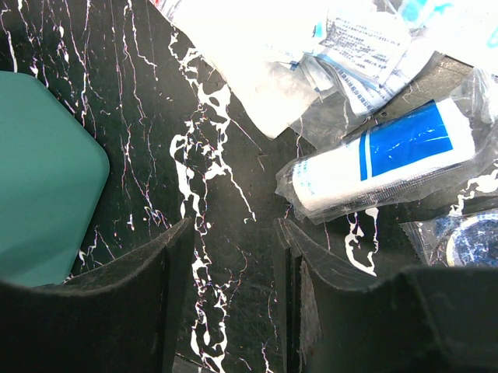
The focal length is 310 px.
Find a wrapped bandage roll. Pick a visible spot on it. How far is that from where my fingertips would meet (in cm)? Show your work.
Where the fingertips would meet: pixel (232, 223), depth ≈ 14.9 cm
Wrapped bandage roll: pixel (381, 163), depth ≈ 14.1 cm
Ahead = object depth − fingertip depth = 14.1 − 14.9 = -0.8 cm
Right of the fingertips ≈ 6.9 cm
Down from the fingertips ≈ -2.9 cm
Distance = √(ahead² + right² + down²) = √((-0.8)² + 6.9² + (-2.9)²) = 7.5 cm
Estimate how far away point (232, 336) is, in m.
0.258
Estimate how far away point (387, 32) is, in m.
0.128
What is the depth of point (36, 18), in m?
0.287
